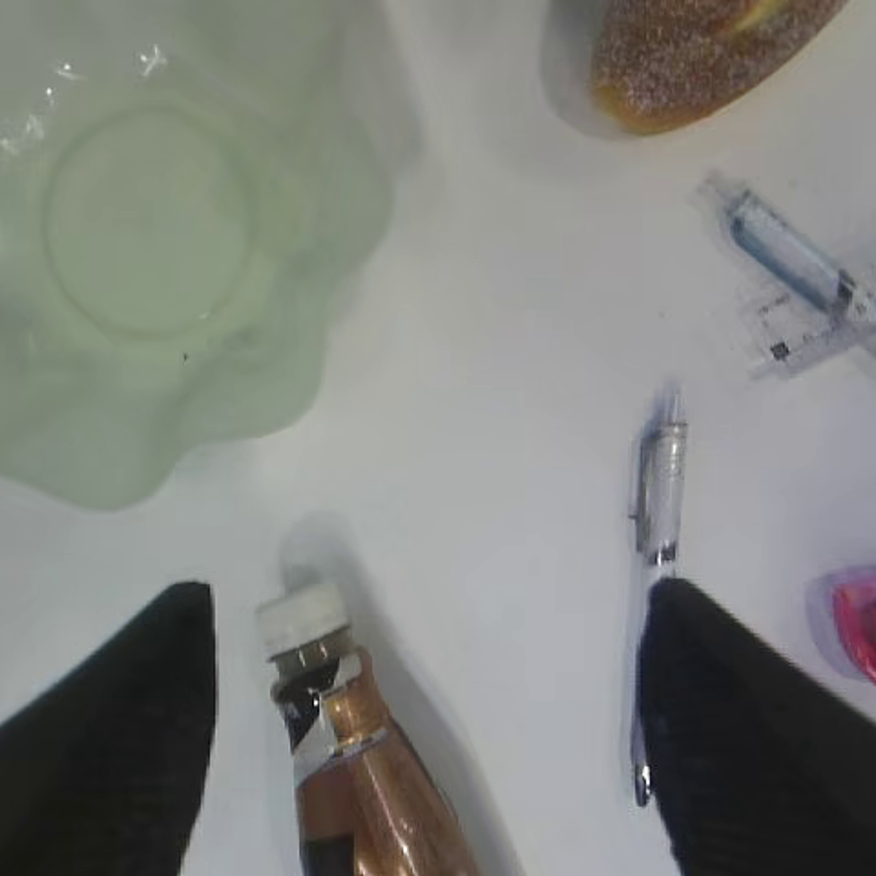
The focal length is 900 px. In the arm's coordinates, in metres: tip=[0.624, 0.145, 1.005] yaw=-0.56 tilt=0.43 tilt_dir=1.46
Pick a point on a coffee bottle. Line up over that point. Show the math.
Coffee bottle: pixel (358, 756)
Where the gripper would land: (534, 498)
Error right in the image: about -0.057 m
Error up in the image: about -0.086 m
Image right, in the arm's axes = (cos(yaw), sin(yaw)) = (cos(-0.56), sin(-0.56)) = (0.847, -0.531)
Image up, in the arm's axes = (-sin(yaw), cos(yaw)) = (0.531, 0.847)
Move = error right * image right + error up * image up = -0.057 * (0.847, -0.531) + (-0.086) * (0.531, 0.847) = (-0.094, -0.043) m
Target = tip + move = (0.624, 0.145) + (-0.094, -0.043) = (0.530, 0.102) m
Length of the move = sqrt((-0.094)^2 + (-0.043)^2) = 0.103 m
Lined up before moving (within 0.02 m)? 0.103 >= 0.02, so no
